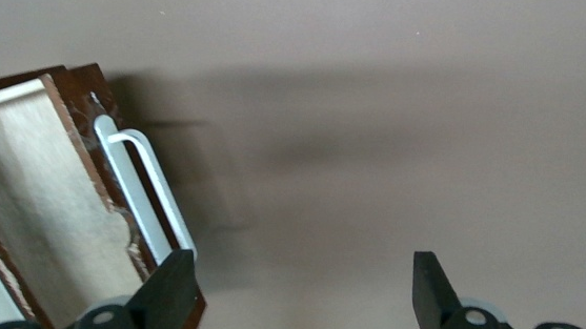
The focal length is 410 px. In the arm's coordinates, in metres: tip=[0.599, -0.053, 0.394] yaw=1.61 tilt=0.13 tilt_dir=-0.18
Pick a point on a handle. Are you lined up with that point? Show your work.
Handle: at (113, 138)
Spot straight below the gripper: (327, 63)
Error right in the image: about -0.214 m
Error up in the image: about -0.047 m
Image right, in the arm's axes = (cos(yaw), sin(yaw)) = (cos(1.61), sin(1.61)) = (-0.039, 0.999)
Image up, in the arm's axes = (-sin(yaw), cos(yaw)) = (-0.999, -0.039)
Move = error right * image right + error up * image up = -0.214 * (-0.039, 0.999) + (-0.047) * (-0.999, -0.039) = (0.055, -0.212) m
New position = tip + move = (0.599, -0.053) + (0.055, -0.212) = (0.654, -0.265) m
Distance to move = sqrt(0.055^2 + (-0.212)^2) = 0.219 m
Lined up (within 0.02 m)? 0.219 >= 0.02, so no
